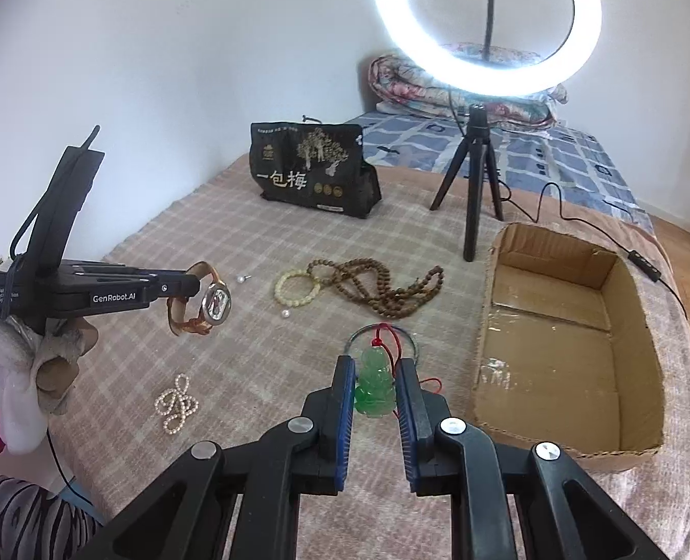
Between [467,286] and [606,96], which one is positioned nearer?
[467,286]

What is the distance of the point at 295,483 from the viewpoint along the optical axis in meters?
0.062

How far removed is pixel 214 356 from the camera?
1.018 ft

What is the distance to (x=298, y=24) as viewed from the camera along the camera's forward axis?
2.314 ft

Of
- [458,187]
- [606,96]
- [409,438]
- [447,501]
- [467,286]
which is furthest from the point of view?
[606,96]

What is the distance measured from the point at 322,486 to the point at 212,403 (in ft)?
0.813

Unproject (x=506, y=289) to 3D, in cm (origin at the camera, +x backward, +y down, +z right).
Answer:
(-32.9, 1.1, 18.5)

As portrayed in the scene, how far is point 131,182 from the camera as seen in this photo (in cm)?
51.1

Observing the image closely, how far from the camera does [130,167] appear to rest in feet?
1.623

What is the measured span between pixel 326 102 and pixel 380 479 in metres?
1.091

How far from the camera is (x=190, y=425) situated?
24.9 centimetres

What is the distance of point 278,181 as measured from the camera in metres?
0.529

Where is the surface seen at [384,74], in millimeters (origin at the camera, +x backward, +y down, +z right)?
(-1015, -789, 136)

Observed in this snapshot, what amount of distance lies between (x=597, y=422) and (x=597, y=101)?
1.599 meters

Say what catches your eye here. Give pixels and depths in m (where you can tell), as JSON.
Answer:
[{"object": "white glove", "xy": [15, 378]}, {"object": "open cardboard box", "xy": [628, 285], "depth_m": 0.243}, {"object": "black snack bag", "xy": [317, 173], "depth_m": 0.485}, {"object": "pearl string", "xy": [176, 403]}, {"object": "green jade pendant", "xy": [375, 384], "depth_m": 0.117}, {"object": "tripod", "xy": [475, 194], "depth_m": 0.374}]

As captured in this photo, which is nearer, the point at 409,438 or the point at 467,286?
the point at 409,438

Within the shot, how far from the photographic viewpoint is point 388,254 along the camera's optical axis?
410mm

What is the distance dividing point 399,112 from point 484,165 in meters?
0.900
